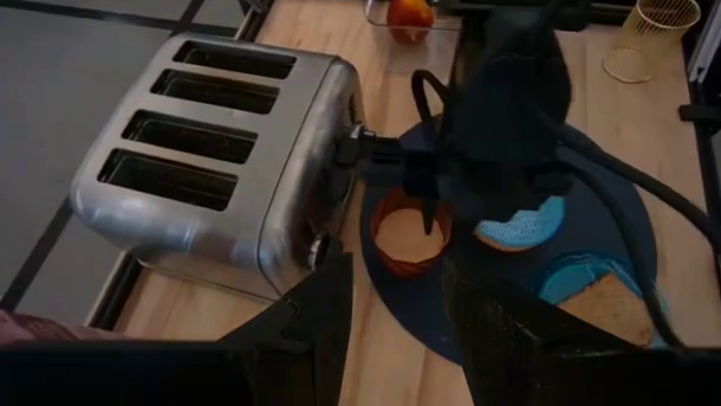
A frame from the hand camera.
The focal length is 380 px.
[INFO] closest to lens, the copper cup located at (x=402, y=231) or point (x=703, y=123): the copper cup located at (x=402, y=231)
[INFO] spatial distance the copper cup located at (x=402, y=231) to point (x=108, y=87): 195.4 cm
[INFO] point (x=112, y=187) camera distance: 36.1 cm
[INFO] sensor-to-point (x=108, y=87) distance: 183.0 cm
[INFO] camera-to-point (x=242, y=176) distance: 35.1 cm
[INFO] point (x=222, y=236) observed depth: 33.8 cm
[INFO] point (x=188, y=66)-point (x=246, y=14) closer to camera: point (x=188, y=66)
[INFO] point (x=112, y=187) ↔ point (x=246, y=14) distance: 49.9 cm
